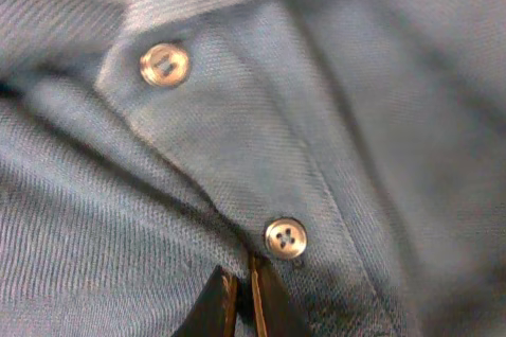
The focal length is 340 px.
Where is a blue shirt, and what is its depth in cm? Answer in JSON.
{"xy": [232, 137], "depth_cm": 10.6}
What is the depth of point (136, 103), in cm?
10.4
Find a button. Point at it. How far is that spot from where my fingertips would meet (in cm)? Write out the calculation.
Where the fingertips would meet: pixel (250, 271), depth ≈ 9.5 cm
Button: pixel (285, 236), depth ≈ 10.0 cm
Ahead = object depth − fingertip depth = 10.0 − 9.5 = 0.5 cm
Right of the fingertips ≈ 1.0 cm
Down from the fingertips ≈ -0.8 cm
Total distance = √(ahead² + right² + down²) = √(0.5² + 1.0² + (-0.8)²) = 1.4 cm
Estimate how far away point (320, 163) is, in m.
0.109
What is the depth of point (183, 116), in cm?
10.6
